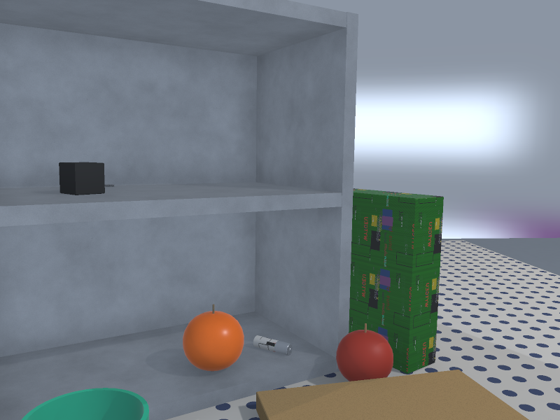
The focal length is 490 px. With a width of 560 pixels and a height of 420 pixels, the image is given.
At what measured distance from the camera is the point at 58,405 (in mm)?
311

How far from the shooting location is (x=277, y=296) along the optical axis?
2.322 feet

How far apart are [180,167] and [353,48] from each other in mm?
280

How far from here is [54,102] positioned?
1.932 feet

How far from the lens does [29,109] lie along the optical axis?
1.889 ft

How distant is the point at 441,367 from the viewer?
0.614 meters

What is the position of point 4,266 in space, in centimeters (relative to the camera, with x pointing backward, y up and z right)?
(-57.9, -6.6, -32.3)

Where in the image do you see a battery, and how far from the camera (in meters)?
(273, 345), 0.608 meters

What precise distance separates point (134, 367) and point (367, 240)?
0.319m

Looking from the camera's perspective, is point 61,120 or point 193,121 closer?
point 61,120

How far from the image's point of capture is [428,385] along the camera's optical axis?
0.522 m

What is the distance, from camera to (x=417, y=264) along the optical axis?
0.583 metres

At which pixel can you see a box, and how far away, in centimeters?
[397, 271], 59.5 centimeters

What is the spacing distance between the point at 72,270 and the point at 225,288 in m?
0.218

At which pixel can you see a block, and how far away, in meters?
[82, 178], 0.496 meters

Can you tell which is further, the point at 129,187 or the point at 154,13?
the point at 129,187

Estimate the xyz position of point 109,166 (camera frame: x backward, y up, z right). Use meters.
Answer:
(-0.630, 0.056, -0.217)

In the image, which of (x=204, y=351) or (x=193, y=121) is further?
(x=193, y=121)

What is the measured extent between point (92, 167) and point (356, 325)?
38.3cm

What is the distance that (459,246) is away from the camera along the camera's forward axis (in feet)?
4.694
